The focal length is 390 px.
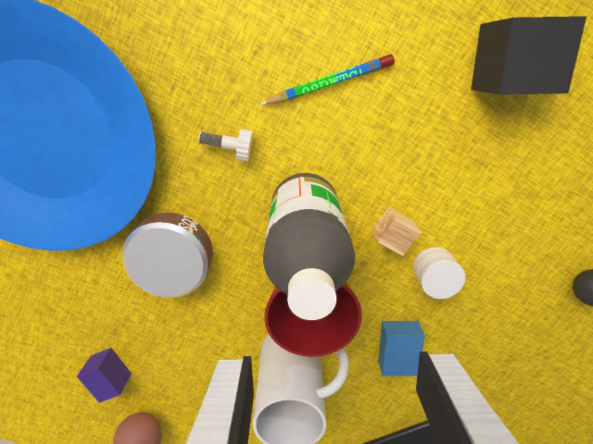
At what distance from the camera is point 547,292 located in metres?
0.443

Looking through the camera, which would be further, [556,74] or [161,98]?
[161,98]

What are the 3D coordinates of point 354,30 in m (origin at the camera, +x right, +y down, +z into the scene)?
(0.050, -0.166, 0.340)

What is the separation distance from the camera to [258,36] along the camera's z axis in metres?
0.341

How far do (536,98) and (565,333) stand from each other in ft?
0.935

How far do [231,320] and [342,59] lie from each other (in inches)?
11.97

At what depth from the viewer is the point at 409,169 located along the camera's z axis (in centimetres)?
38.7

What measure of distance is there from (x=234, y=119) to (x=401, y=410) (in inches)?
16.49

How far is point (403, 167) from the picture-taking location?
38.7 cm

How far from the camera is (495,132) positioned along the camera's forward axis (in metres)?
0.374

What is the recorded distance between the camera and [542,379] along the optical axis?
1.613 ft

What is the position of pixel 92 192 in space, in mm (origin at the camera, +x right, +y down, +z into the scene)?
(-203, -29, 389)

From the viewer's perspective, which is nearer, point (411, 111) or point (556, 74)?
point (556, 74)

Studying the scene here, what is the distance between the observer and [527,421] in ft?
1.702

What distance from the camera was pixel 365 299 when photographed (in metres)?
0.445

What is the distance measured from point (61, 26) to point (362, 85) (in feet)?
0.844

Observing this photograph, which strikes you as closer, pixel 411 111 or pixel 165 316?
pixel 411 111
